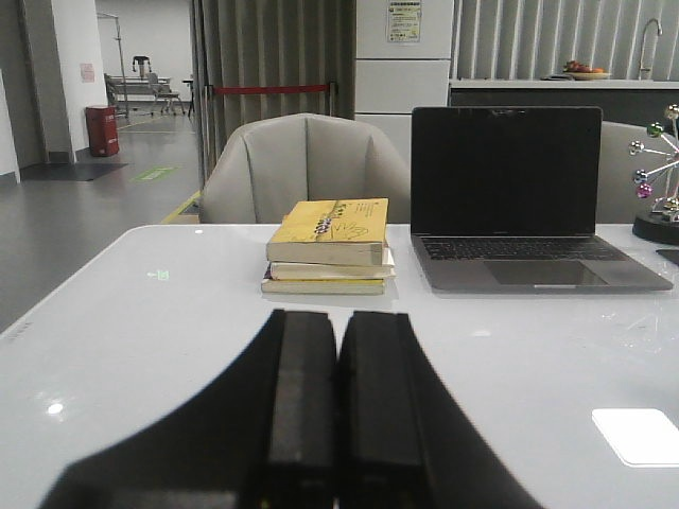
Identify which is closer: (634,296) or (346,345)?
(346,345)

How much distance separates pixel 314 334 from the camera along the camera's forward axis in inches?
4.14

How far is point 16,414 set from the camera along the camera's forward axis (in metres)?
0.421

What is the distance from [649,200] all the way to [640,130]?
131 mm

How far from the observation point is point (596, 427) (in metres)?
0.407

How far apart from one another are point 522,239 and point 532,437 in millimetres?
448

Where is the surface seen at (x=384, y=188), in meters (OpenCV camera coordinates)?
(0.090, -0.091, 1.058)

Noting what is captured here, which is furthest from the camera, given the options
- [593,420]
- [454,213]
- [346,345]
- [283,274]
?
[454,213]

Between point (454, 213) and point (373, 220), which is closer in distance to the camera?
point (373, 220)

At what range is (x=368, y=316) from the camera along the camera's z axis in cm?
11.0

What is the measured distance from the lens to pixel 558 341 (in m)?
0.531

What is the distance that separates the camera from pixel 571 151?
2.601ft

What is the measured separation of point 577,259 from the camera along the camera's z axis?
2.371ft

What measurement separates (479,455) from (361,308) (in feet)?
1.732

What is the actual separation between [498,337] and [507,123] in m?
0.369

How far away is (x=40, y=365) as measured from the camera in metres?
0.491

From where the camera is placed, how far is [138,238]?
83.7 centimetres

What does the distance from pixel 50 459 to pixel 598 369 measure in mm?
457

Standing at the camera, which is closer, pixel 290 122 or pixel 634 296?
pixel 634 296

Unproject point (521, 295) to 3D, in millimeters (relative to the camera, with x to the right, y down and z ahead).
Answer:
(219, 75, 635)

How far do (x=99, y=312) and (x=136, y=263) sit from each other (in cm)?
14.9

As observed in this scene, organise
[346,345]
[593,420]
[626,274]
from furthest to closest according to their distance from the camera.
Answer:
[626,274] > [593,420] > [346,345]

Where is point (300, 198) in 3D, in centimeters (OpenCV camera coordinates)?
(-8.2, -7.2, 108.8)
